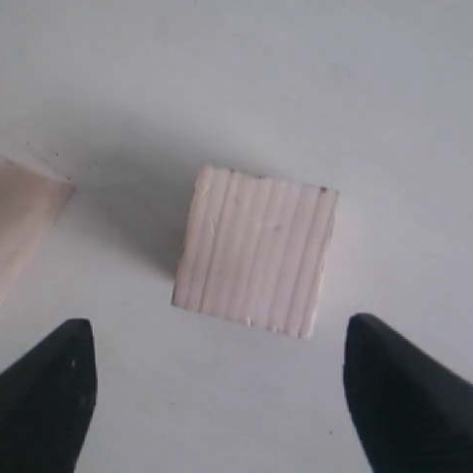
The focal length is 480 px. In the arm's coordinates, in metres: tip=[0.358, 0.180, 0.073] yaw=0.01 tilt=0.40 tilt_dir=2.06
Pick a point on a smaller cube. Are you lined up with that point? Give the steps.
Smaller cube: at (257, 249)
Spot straight below the gripper: (240, 319)
Error right in the picture ≈ 0.005 m
Error up in the picture ≈ 0.023 m
Picture right, in the arm's axes = (cos(yaw), sin(yaw)) = (cos(0.01), sin(0.01)) = (1.000, 0.010)
Picture up, in the arm's axes = (-sin(yaw), cos(yaw)) = (-0.010, 1.000)
Move = error right * picture right + error up * picture up = 0.005 * (1.000, 0.010) + 0.023 * (-0.010, 1.000) = (0.005, 0.023) m
Target = tip + move = (0.358, 0.180) + (0.005, 0.023) = (0.363, 0.203) m
Length of the move = sqrt(0.005^2 + 0.023^2) = 0.024 m
Lined up (within 0.02 m)? 0.024 >= 0.02, so no
